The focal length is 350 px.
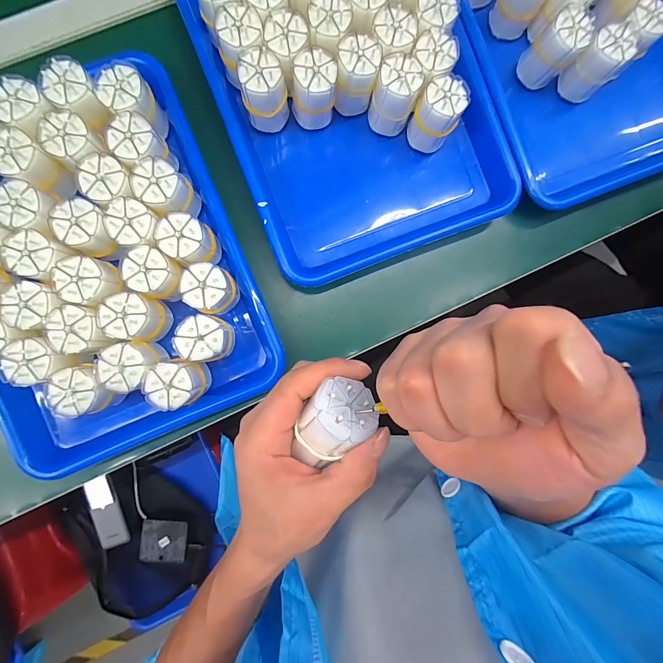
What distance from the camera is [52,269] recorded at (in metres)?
0.275

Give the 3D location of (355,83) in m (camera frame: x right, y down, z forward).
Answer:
(0.021, -0.218, 0.304)

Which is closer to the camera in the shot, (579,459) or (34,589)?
(579,459)

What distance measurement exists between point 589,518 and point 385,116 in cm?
38.0

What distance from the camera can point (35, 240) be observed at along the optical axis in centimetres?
27.5

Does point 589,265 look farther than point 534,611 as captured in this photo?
Yes

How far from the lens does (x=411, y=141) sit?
0.345 metres

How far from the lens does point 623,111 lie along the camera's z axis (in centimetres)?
36.6

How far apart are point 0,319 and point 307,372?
258 mm

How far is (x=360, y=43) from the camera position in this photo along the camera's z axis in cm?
29.4

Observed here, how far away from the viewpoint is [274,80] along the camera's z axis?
0.950ft

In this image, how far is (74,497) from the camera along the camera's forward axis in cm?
60.9

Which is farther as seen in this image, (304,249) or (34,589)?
(34,589)

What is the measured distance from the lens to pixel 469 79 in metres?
0.340

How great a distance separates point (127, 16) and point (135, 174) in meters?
0.198

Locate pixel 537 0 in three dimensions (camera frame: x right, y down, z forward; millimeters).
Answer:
(190, -306, 320)

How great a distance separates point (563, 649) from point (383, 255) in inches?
11.36

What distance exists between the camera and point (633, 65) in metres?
0.362

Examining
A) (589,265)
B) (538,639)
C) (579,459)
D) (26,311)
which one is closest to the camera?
(579,459)

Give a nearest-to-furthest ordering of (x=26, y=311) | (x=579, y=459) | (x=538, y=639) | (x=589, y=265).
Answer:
(x=579, y=459), (x=538, y=639), (x=26, y=311), (x=589, y=265)

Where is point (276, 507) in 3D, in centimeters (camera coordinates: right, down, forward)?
(-3.1, 9.8, 19.4)

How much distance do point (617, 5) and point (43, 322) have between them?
1.945 feet

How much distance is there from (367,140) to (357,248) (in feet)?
0.372
